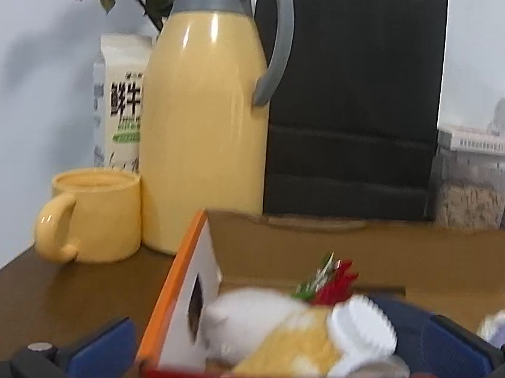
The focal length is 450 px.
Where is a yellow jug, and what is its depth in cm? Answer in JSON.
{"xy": [205, 133], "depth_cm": 42.8}
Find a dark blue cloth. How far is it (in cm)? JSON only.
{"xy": [409, 318], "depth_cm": 28.5}
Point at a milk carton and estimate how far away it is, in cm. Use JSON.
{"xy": [124, 103], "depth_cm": 50.1}
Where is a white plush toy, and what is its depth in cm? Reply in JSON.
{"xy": [247, 318], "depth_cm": 25.9}
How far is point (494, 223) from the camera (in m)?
0.58
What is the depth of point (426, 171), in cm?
57.6
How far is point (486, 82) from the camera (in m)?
0.65
